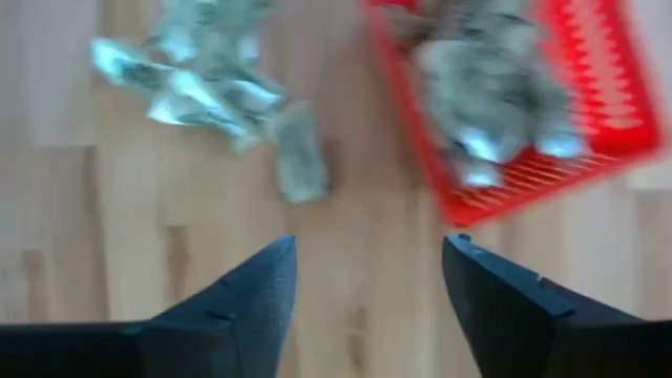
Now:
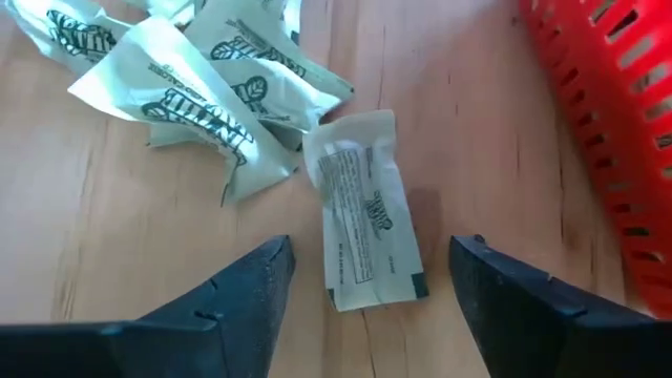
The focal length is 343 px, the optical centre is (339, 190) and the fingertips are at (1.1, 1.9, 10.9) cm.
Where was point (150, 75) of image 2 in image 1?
[184, 100]
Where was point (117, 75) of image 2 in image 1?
[170, 104]
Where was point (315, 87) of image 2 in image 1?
[268, 91]
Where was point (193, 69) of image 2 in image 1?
[206, 94]
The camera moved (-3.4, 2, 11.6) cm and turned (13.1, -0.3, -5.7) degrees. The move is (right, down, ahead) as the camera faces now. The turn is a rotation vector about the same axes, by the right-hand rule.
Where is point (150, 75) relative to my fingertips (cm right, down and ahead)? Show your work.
In image 1: (184, 100)
Lens distortion: small
Corrected for the turn = (184, 100) rotated by (-13.1, 0.3, 5.7) degrees = (197, 166)
Shift in y = 166 − 75 = 91 px
Pixels from centre = 166 − 190 = -24 px
Depth = (focal length × move down − pixels from centre × move ahead) / shift = (343 × 2 − (-24) × 11.6) / 91 = (686 − (-278.4)) / 91 = 964.4 / 91 = 10.6 cm
Right of the camera = (x − centre x) × depth / focal length = (150 − 339) × 10.6 / 343 = -5.8 cm
Down from the camera = (y − centre y) × depth / focal length = (75 − 190) × 10.6 / 343 = -3.6 cm
From the fingertips = (right, down, depth) − fingertips = (-5.8, -3.6, 10.6) − (1.1, 1.9, 10.9) = (-6.9, -5.5, -0.3) cm
Between the fingers? no
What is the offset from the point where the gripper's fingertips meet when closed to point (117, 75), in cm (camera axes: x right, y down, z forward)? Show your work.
In image 1: (170, 104)
Lens distortion: small
Corrected for the turn = (170, 104) rotated by (-13.1, 0.3, 5.7) degrees = (183, 169)
Shift in y = 169 − 75 = 94 px
Pixels from centre = 169 − 190 = -21 px
Depth = (focal length × move down − pixels from centre × move ahead) / shift = (343 × 2 − (-21) × 11.6) / 94 = (686 − (-243.6)) / 94 = 929.6 / 94 = 9.9 cm
Right of the camera = (x − centre x) × depth / focal length = (117 − 339) × 9.9 / 343 = -6.4 cm
Down from the camera = (y − centre y) × depth / focal length = (75 − 190) × 9.9 / 343 = -3.3 cm
From the fingertips = (right, down, depth) − fingertips = (-6.4, -3.3, 9.9) − (1.1, 1.9, 10.9) = (-7.5, -5.2, -1.0) cm
Between the fingers? no
